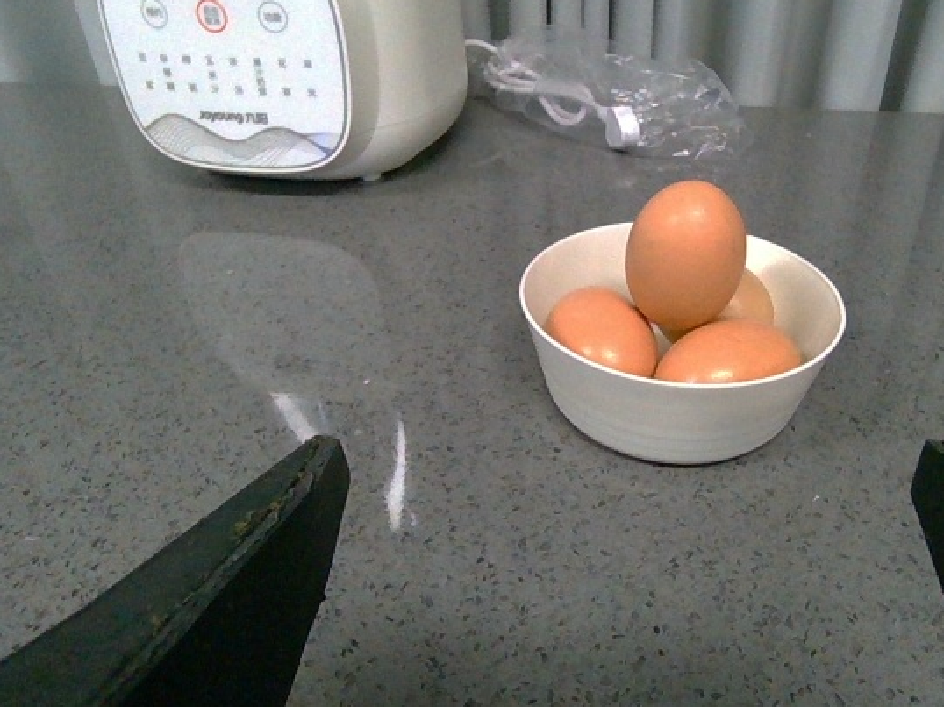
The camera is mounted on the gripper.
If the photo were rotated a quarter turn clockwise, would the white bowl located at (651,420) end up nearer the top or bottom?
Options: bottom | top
bottom
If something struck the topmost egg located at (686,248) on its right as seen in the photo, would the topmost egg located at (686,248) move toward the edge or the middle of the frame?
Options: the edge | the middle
the middle
